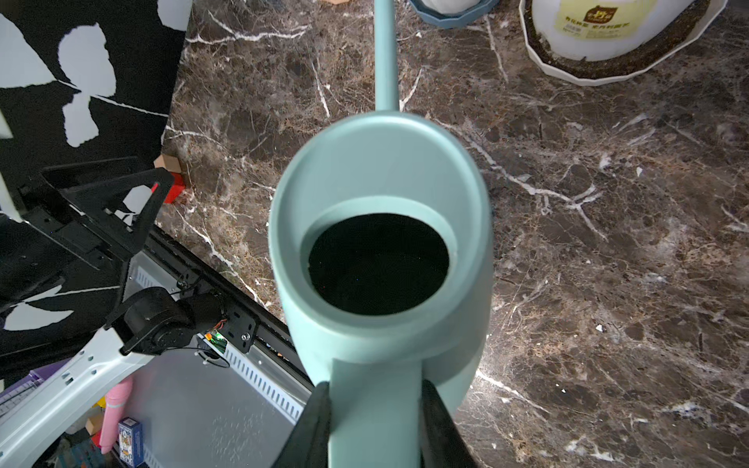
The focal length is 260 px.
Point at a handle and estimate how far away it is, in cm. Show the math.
Pixel: (375, 392)
Opposite edges: (331, 414), (418, 414)
Apparent size = 418 − 331 = 87 px
Real size ≈ 2.4 cm
Distance from the camera = focal length × real size ÷ apparent size = 260 × 2.4 ÷ 87 = 7.2 cm
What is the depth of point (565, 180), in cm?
29.1
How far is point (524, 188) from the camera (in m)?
0.306
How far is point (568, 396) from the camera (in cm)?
30.0
